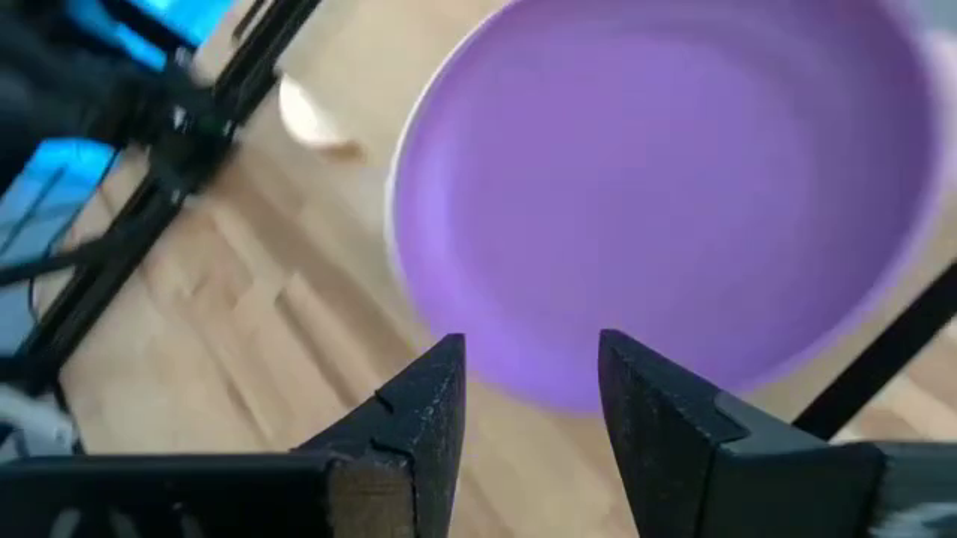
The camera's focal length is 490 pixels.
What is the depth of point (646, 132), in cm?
20.5
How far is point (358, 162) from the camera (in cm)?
51.4
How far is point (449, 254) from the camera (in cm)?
21.6
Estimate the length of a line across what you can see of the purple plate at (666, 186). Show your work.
Real size ≈ 19.1 cm
Opposite edges: (392, 205), (929, 205)
Apparent size = 929 − 392 = 537 px
